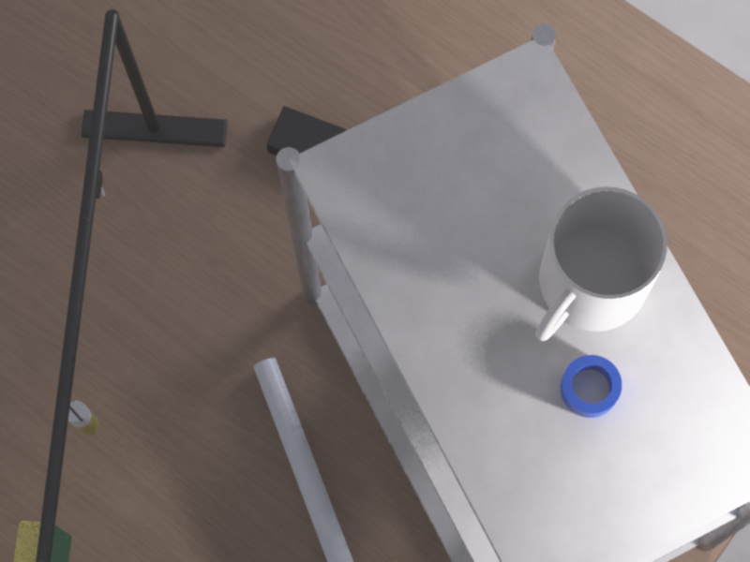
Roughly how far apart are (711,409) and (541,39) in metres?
0.348

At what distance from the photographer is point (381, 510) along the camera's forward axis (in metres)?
1.879

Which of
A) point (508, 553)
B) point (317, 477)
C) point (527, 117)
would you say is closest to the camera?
point (508, 553)

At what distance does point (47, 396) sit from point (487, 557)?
1.806ft

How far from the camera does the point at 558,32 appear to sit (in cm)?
201.9

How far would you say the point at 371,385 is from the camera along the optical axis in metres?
1.898

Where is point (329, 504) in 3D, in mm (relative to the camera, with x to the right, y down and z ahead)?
(-47, 233, 1861)

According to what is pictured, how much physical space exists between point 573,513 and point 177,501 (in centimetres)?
59.0

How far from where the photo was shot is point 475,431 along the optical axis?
1.442 meters

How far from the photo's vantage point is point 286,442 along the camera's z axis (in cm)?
187.7

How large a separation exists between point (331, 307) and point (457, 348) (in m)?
0.475

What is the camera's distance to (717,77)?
6.570 ft

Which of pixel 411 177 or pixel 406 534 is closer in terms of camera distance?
pixel 411 177

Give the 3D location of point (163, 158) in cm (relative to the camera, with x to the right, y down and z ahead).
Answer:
(-23.5, -13.6, 198.4)

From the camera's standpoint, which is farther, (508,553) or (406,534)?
(406,534)

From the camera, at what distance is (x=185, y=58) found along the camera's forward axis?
2016mm

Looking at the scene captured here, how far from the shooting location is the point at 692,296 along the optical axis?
147.0cm
